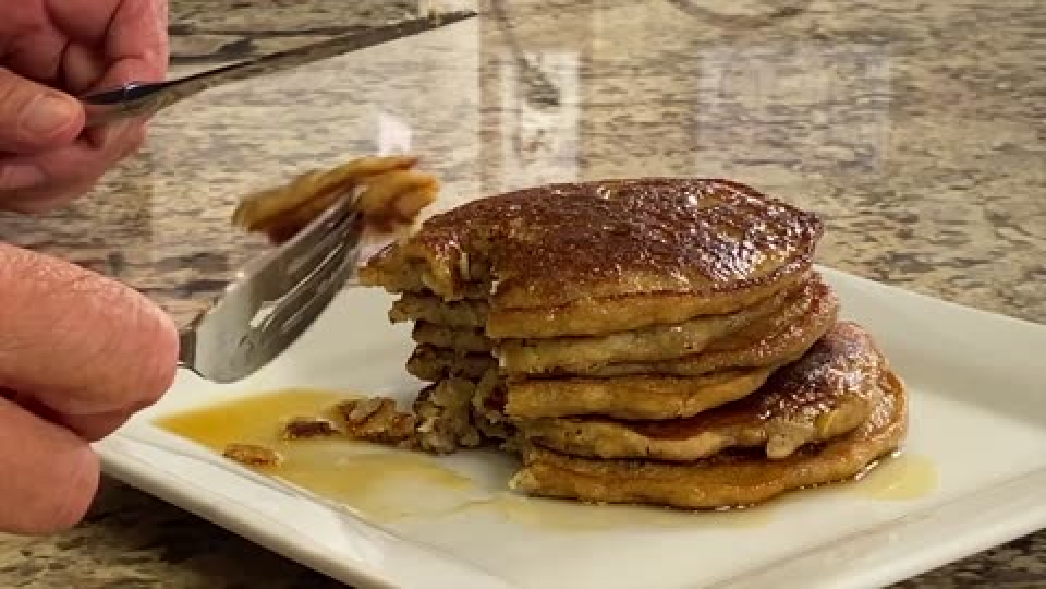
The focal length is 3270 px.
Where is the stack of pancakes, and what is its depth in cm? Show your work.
Location: (641, 341)
Endpoints: (362, 280), (903, 398)
Apparent size = sqrt((903 - 362)^2 + (398 - 280)^2) = 554 px
True size: about 12.8 cm
Distance from the camera = focal length * true size / apparent size = 3270 * 12.8 / 554 = 75.6 cm
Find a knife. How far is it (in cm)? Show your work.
Location: (251, 68)
Endpoints: (90, 112), (473, 11)
Apparent size = sqrt((473 - 90)^2 + (112 - 11)^2) = 396 px
True size: about 10.1 cm
Distance from the camera = focal length * true size / apparent size = 3270 * 10.1 / 396 = 83.4 cm
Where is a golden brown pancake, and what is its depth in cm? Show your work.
Location: (606, 254)
Endpoints: (362, 271), (816, 241)
Apparent size = sqrt((816 - 362)^2 + (271 - 241)^2) = 455 px
True size: about 10.7 cm
Distance from the camera = focal length * true size / apparent size = 3270 * 10.7 / 455 = 76.9 cm
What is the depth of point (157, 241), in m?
1.041
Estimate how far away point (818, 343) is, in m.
0.798
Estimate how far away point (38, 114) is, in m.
0.855
